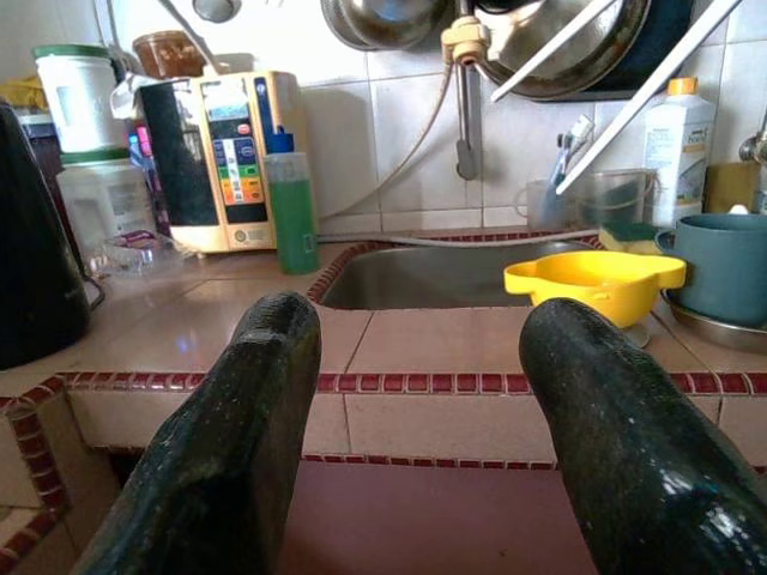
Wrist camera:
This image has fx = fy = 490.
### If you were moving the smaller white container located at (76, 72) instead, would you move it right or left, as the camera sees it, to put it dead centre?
right

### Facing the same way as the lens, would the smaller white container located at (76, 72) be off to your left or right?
left

